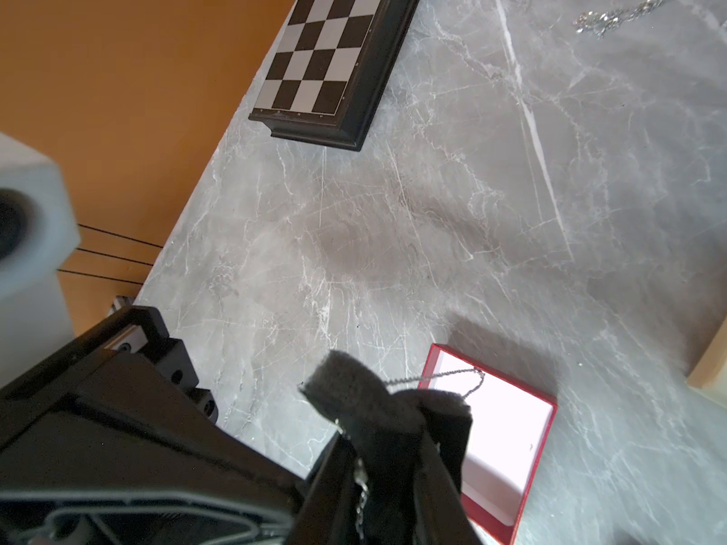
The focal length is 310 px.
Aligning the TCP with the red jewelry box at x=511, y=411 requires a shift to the right.
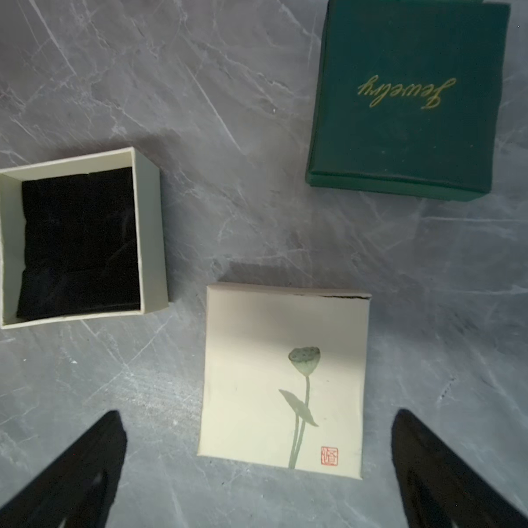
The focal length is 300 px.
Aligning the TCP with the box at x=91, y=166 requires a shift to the left.
